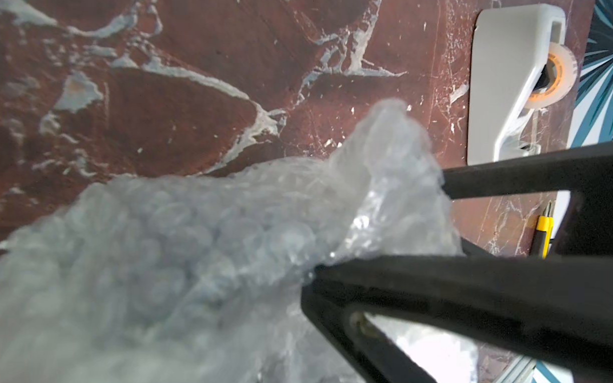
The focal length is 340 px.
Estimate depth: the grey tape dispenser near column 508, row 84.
About 26.4 cm from the camera.
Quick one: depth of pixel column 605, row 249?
10.2 cm from the camera.
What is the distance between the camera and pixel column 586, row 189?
Roughly 10.0 cm.
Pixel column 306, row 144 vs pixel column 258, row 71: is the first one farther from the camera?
Yep
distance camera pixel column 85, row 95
It's 11.4 cm away.
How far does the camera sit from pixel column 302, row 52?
It's 16.7 cm away.
